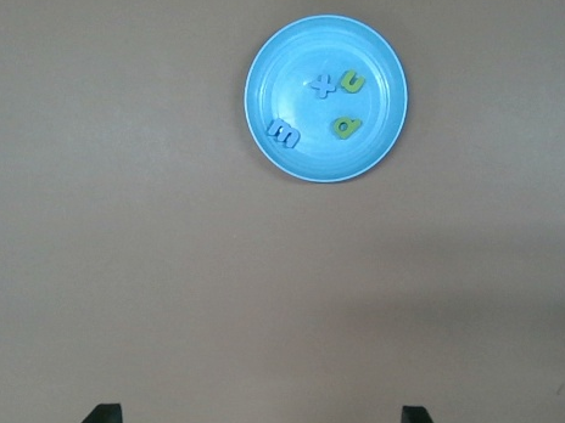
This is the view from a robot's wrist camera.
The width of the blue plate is 199 mm.
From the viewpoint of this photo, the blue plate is 592 mm away.
